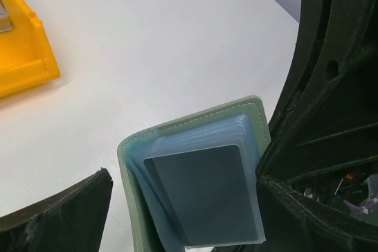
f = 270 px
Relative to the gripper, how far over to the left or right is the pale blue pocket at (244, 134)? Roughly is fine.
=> That's 3 centimetres to the right.
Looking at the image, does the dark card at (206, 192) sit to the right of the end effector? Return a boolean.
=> true
